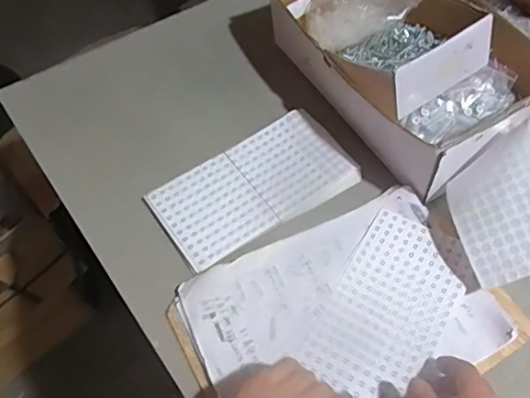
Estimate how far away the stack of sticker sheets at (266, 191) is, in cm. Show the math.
Opposite edges: (169, 235), (335, 140)
Actual span ≈ 23.1 cm
Span in pixels = √((335 - 169)² + (235 - 140)²) = 191 px
Focal length ≈ 510 px
Depth = focal length × actual span / span in pixels = 510 × 23.1 / 191 = 61.7 cm
